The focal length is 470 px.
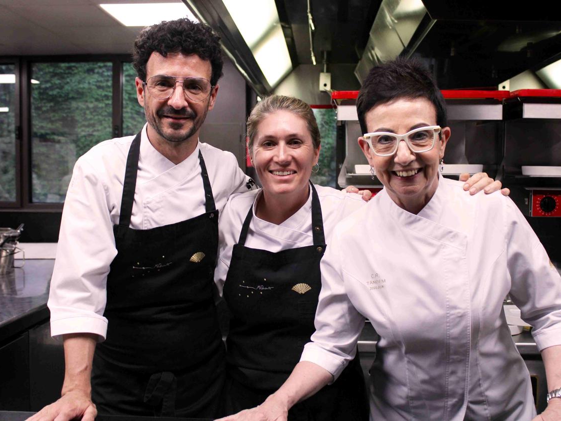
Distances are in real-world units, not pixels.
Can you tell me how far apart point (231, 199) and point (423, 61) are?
1.19 meters

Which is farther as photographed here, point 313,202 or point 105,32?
point 105,32

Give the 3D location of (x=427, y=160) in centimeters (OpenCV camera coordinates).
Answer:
(33, -11, 106)

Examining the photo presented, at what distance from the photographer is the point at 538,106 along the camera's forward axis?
6.39ft

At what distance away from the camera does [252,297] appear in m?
1.36

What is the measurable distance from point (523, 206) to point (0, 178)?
4579 mm

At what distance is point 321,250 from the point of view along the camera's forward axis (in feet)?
4.47

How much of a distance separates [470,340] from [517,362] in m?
0.20

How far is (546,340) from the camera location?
1.09 meters

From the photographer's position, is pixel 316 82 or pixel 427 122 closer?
pixel 427 122

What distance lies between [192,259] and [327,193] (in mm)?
469

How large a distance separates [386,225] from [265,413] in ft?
1.71

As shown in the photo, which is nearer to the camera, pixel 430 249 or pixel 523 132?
pixel 430 249

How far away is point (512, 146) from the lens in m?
2.23

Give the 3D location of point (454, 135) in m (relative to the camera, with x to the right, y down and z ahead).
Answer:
(0.81, -0.35, 2.22)

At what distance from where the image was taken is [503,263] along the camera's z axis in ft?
3.55

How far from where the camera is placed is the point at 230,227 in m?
1.46

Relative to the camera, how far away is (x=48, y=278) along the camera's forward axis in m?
2.43

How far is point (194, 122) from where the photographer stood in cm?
134

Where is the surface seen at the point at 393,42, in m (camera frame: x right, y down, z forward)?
(0.50, -0.74, 2.08)

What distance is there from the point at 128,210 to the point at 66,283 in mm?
263

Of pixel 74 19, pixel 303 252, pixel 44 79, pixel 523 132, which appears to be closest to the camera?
pixel 303 252

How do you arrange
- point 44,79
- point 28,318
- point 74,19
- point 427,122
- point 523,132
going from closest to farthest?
point 427,122
point 28,318
point 523,132
point 74,19
point 44,79
